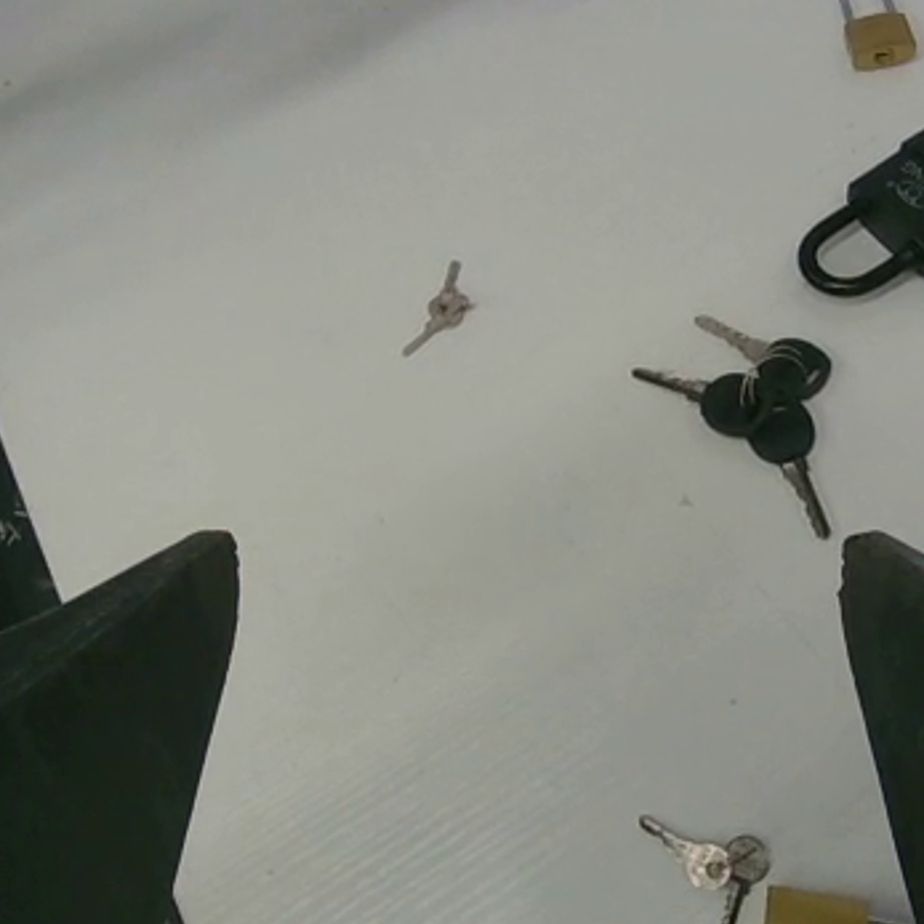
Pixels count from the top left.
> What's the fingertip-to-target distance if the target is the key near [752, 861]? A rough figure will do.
238 mm
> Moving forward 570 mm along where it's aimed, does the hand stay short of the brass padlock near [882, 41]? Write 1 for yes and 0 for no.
0
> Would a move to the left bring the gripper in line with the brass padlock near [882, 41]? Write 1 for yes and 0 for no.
0
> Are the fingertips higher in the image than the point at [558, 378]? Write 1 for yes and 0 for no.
0
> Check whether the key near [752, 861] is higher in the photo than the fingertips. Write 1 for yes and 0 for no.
0
